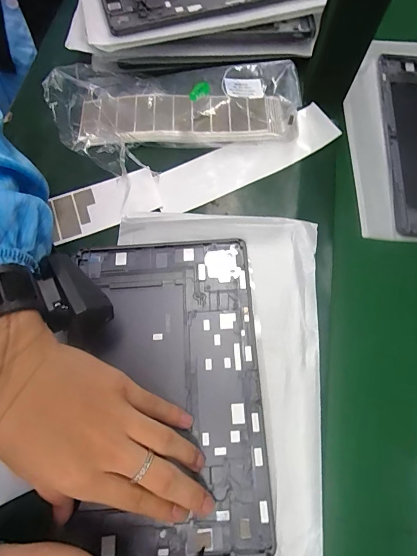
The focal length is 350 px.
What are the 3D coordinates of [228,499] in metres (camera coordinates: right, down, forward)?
(0.016, 0.172, 0.286)

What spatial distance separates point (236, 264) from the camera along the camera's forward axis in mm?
338

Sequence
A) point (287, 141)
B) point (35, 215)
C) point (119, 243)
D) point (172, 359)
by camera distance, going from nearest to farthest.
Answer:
point (35, 215), point (172, 359), point (119, 243), point (287, 141)

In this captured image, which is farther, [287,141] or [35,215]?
[287,141]

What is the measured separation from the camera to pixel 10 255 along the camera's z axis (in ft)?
0.818

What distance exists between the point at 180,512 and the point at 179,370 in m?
0.101

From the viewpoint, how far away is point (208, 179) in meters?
0.384

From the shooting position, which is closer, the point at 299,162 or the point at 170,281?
the point at 170,281

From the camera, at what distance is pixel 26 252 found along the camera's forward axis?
0.259m

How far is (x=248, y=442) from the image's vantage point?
296 millimetres

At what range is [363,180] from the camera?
15.20 inches

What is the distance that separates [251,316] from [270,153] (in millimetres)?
185

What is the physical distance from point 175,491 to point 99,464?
57 mm

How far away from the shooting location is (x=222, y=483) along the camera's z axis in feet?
0.949

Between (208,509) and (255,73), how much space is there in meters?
0.405

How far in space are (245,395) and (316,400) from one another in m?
0.059

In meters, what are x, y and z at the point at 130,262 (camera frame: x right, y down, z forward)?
(-0.076, -0.016, 0.344)

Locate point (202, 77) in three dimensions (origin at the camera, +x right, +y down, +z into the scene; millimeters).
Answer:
(-7, -216, 364)

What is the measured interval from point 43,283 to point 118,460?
0.442 feet

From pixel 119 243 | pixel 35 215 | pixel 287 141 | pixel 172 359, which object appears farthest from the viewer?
pixel 287 141

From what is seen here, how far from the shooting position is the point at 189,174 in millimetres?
383

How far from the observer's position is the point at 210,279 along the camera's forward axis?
1.094 ft

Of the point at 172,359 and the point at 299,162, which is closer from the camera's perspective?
the point at 172,359
